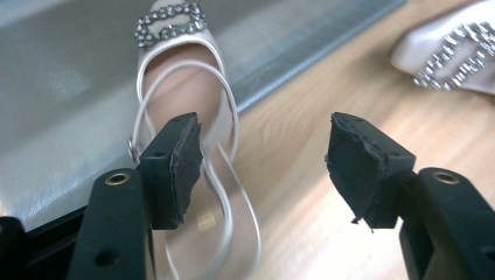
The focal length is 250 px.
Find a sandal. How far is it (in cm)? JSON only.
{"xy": [444, 51], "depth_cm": 20.1}
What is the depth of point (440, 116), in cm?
24.1
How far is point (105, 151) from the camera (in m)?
0.207
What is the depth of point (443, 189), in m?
0.065
